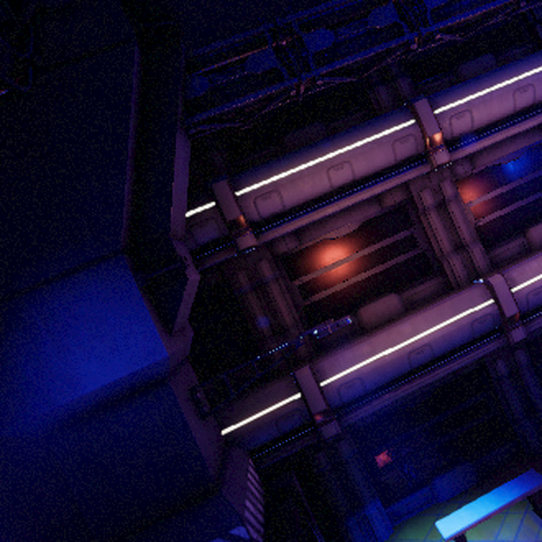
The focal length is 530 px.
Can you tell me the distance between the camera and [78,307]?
28.1ft

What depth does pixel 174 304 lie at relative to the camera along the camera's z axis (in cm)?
924

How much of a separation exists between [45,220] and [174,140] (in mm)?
2382

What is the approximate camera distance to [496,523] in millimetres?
11153

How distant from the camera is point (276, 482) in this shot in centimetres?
1183

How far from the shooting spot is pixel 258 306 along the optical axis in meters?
12.8

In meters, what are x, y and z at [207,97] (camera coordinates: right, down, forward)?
(-1.09, -3.20, 9.78)

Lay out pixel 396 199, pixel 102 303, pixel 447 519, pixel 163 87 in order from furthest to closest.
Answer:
pixel 396 199, pixel 447 519, pixel 163 87, pixel 102 303

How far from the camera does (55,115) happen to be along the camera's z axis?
856cm

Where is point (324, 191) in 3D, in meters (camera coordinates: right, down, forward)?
(1.32, -1.90, 12.25)

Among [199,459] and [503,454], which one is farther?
[503,454]

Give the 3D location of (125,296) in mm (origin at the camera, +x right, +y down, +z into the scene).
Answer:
(-2157, 365, 8579)

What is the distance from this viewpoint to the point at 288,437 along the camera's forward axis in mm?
12457

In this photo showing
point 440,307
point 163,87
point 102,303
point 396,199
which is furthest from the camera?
point 396,199

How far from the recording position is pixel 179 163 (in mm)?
9717

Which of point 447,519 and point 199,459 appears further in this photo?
point 447,519

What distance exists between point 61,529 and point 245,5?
11.0 meters

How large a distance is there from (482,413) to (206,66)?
1066cm

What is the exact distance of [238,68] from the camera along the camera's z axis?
9.61m

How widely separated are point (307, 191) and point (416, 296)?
12.8 ft

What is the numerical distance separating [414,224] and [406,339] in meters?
3.08

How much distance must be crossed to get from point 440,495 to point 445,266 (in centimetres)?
571

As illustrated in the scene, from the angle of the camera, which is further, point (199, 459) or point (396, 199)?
point (396, 199)
